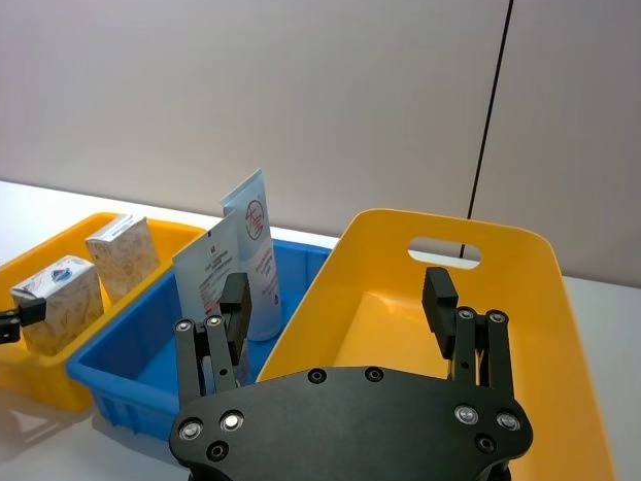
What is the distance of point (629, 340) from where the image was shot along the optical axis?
1.445 ft

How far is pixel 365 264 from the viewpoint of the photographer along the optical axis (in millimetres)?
485

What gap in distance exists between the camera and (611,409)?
14.65 inches

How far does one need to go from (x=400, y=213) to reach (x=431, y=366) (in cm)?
16.0

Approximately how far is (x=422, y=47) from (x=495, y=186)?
0.180 metres

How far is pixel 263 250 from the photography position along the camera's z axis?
0.397 meters

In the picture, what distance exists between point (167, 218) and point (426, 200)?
450 mm

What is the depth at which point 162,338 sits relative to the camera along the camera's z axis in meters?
0.440

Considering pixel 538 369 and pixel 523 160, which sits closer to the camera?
pixel 538 369

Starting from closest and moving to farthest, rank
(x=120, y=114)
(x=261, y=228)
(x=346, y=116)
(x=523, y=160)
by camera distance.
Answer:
(x=261, y=228)
(x=523, y=160)
(x=346, y=116)
(x=120, y=114)

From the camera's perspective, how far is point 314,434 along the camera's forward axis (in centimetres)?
10.6

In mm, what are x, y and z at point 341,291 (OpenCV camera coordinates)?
(22, 52, 414)

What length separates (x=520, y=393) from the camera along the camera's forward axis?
13.19 inches

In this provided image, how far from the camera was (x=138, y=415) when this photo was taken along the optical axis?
0.334 m

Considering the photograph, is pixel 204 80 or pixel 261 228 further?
pixel 204 80

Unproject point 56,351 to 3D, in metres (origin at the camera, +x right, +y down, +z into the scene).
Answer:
(-0.245, 0.103, 0.373)

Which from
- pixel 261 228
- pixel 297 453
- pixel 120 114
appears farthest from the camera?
pixel 120 114

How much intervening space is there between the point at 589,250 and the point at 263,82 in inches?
18.20

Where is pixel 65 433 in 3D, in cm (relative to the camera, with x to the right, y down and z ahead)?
(-22.7, 17.2, 35.8)

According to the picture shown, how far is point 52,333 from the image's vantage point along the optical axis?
14.28 inches

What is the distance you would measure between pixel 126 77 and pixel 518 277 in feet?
1.991

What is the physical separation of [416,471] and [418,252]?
52.0 cm

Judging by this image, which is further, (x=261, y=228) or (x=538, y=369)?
(x=261, y=228)
